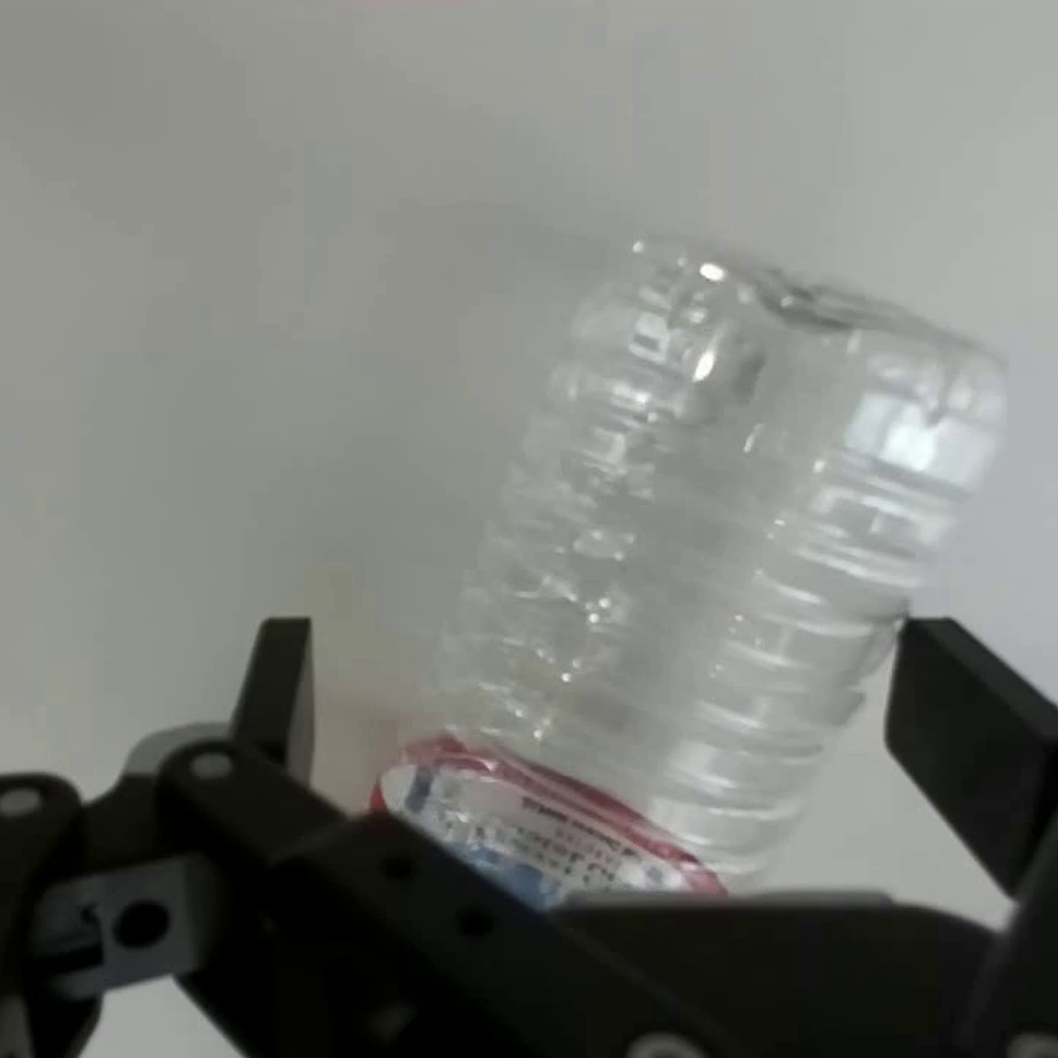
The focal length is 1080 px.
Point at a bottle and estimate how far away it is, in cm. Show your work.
Location: (760, 443)
Opposite edges: (497, 508), (869, 673)
Span in pixels = √((869 - 497)² + (673 - 508)²) = 407 px
Physical span ≈ 6.9 cm
Distance = focal length · physical span / span in pixels = 1080 · 6.9 / 407 = 18.3 cm
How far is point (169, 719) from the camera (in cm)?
21.6
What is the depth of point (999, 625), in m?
0.20
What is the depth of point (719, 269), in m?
0.18
